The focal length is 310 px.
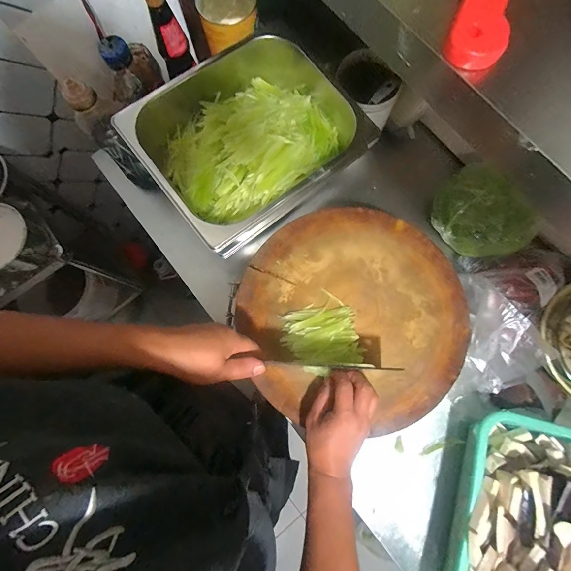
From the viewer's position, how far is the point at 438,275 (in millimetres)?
513

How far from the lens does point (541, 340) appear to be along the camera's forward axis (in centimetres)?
43.0

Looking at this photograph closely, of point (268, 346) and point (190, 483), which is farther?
point (268, 346)

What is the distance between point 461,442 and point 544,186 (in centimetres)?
45.7

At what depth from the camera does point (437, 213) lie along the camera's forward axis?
0.560m

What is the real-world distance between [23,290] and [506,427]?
0.953 m

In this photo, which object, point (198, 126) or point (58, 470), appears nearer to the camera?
point (58, 470)

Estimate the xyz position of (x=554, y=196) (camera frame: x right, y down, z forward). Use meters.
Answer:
(0.457, -0.151, 0.522)

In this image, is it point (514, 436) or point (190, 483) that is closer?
point (190, 483)

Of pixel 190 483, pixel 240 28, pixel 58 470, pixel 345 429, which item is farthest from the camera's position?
pixel 240 28

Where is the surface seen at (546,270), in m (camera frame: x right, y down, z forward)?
(0.417, -0.024, 0.489)

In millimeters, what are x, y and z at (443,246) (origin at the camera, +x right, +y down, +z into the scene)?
(299, -74, 582)

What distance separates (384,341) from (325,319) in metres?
0.102

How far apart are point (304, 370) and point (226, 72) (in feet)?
1.729

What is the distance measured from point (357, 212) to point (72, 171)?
784 millimetres

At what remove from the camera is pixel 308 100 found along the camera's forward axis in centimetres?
53.4

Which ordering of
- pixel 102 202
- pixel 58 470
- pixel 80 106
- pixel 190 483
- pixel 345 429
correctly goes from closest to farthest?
pixel 58 470 → pixel 190 483 → pixel 345 429 → pixel 80 106 → pixel 102 202

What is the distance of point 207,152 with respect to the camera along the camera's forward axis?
0.486m

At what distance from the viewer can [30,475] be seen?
6.06 inches

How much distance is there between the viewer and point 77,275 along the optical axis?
100.1cm

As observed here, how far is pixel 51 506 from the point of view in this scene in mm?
152

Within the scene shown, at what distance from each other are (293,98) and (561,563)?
74.9cm

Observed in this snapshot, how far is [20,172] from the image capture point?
2.461 feet
